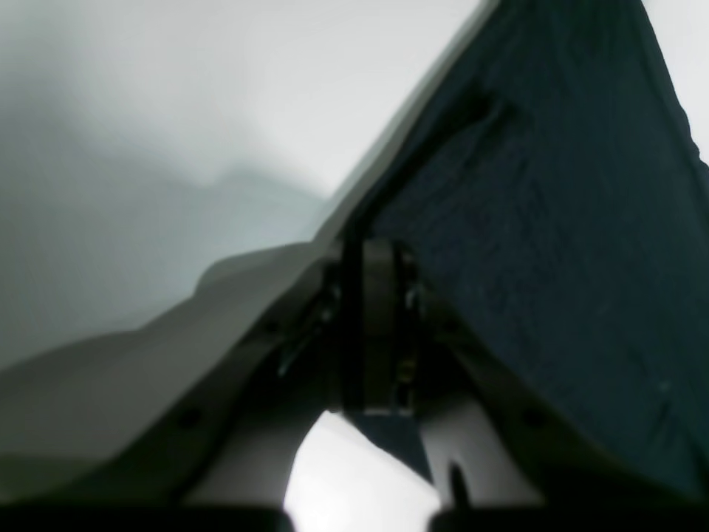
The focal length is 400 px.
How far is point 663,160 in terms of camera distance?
29.2cm

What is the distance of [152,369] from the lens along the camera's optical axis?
0.109 meters

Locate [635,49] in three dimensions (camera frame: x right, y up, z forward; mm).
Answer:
(198, 152, 276)

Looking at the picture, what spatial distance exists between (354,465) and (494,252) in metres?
0.111

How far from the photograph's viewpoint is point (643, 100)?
28.0cm

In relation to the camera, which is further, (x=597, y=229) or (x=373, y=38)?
(x=597, y=229)

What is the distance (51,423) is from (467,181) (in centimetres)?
16.7

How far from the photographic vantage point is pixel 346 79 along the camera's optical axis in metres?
0.144

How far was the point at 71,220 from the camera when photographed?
10.0cm

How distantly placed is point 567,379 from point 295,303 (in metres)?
0.188

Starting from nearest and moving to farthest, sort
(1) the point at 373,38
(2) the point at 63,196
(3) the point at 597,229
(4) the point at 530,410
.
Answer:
(4) the point at 530,410, (2) the point at 63,196, (1) the point at 373,38, (3) the point at 597,229

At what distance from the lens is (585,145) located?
23.5 cm

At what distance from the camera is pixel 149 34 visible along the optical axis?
0.112 meters

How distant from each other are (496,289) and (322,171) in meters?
0.102

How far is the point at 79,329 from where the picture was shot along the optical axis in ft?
0.327

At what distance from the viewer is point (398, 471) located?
152 millimetres

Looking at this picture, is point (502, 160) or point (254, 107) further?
point (502, 160)

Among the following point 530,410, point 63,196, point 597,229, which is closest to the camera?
point 530,410

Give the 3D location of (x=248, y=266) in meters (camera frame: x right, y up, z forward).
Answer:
(-0.032, 0.000, 0.123)

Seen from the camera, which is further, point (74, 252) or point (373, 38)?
point (373, 38)

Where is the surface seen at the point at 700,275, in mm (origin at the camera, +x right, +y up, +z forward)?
(289, -8, 325)

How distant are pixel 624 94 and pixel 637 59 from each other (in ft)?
0.125

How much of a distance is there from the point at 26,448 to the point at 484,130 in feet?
0.648
